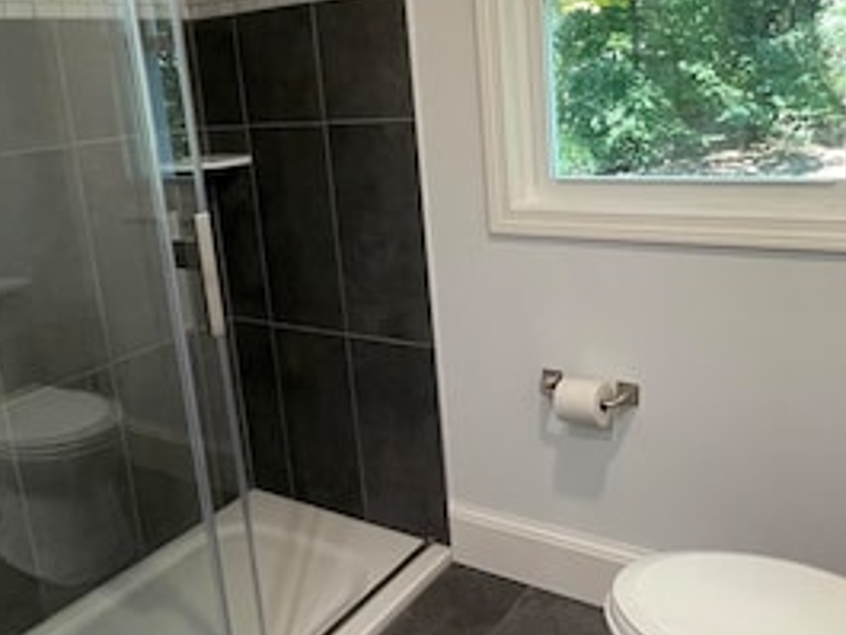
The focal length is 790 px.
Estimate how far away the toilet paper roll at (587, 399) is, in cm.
183.1
